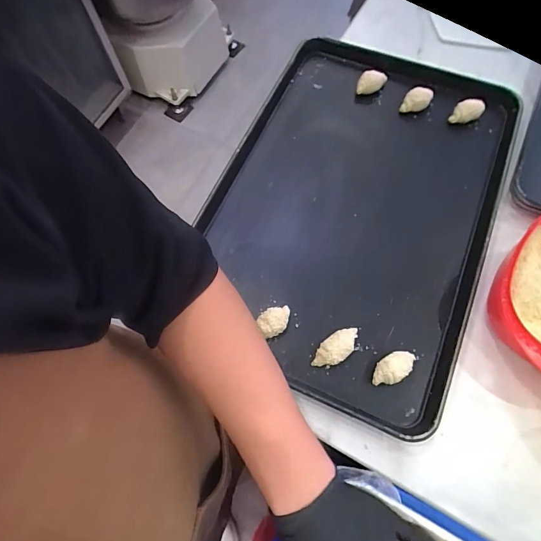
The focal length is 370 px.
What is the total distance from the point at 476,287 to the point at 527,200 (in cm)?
16.7

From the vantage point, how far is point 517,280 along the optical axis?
1.539 feet

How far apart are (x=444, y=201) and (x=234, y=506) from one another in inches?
47.20

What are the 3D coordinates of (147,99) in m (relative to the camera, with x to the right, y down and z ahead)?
(-0.663, -0.921, 1.992)

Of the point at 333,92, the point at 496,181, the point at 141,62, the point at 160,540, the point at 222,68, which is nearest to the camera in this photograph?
the point at 160,540

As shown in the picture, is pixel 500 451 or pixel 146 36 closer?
pixel 500 451

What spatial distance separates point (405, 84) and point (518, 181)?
257mm

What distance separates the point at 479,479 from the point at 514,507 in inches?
1.85

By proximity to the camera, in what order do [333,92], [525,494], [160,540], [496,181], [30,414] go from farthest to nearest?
[333,92], [496,181], [525,494], [160,540], [30,414]

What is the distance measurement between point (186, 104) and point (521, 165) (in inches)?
65.65

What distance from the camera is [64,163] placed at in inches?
8.07

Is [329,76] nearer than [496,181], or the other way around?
[496,181]

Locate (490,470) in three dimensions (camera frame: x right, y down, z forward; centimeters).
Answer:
(26.7, 24.3, 45.3)

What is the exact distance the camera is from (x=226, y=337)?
315 millimetres

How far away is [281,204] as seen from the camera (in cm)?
59.6

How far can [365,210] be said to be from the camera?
0.573m

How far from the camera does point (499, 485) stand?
0.449 meters

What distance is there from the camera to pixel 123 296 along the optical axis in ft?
0.909

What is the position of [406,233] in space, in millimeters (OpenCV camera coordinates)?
(205, -56, 560)

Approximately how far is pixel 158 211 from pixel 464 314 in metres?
0.436

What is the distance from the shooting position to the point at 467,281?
1.726ft

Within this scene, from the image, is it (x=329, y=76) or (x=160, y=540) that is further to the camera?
(x=329, y=76)

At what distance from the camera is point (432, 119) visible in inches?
25.12
